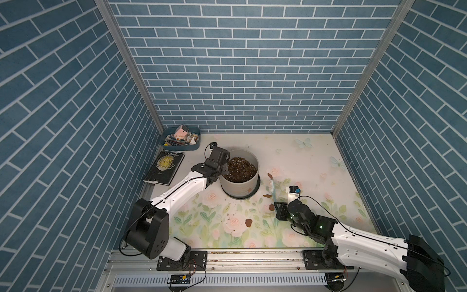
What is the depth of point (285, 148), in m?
1.148
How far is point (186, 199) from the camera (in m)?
0.526
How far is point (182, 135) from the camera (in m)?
1.134
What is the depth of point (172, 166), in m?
1.035
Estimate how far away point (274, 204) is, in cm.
82.1
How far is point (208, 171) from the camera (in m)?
0.613
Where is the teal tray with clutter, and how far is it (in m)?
(181, 138), 1.129 m
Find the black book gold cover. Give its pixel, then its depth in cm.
(161, 172), 101.2 cm
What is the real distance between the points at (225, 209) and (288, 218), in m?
0.327
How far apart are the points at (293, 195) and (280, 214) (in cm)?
9.6
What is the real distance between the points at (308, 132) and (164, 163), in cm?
98.2
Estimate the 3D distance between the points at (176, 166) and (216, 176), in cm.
48.5
